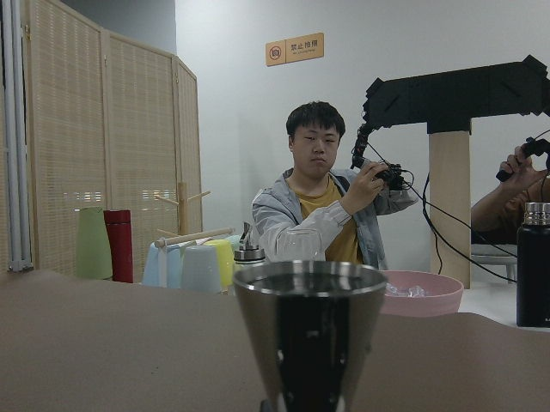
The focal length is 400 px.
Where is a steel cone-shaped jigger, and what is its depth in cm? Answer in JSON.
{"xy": [310, 312], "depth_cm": 17.8}
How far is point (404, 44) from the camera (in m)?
2.288
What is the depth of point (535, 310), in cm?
68.9
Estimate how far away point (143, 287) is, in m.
0.676
